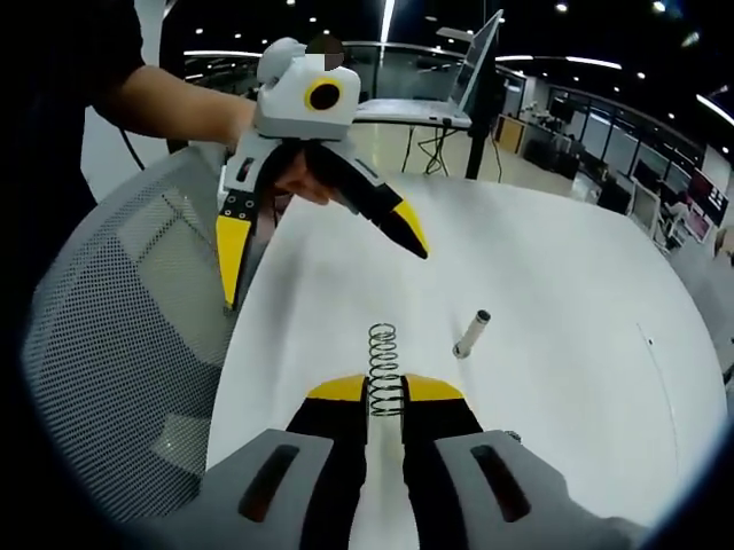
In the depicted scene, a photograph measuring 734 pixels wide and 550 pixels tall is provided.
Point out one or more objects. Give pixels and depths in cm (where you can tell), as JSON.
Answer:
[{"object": "pin", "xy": [470, 332], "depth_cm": 18.2}, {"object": "spring", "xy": [383, 364]}]

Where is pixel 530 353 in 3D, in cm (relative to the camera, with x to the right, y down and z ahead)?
(15.9, 8.7, 20.5)

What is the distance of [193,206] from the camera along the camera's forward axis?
203 millimetres

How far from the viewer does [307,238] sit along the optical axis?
0.325 meters

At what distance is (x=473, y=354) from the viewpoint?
0.207 meters

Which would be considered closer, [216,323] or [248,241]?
[248,241]

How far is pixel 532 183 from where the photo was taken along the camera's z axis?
9.626ft

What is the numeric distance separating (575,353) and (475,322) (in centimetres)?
16.5

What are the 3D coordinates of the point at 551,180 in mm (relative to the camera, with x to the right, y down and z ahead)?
(3091, -1586, 3295)

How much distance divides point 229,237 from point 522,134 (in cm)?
539.0

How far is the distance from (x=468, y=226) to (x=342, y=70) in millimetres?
305

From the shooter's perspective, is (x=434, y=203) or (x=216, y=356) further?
(x=434, y=203)

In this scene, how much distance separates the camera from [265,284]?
0.259 meters

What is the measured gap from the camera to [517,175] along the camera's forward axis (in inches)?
121.27

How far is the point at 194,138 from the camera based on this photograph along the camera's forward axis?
0.181 meters

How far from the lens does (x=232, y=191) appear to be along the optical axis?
0.125m

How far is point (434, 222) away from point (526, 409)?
292 millimetres

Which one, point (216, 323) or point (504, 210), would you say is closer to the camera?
point (216, 323)
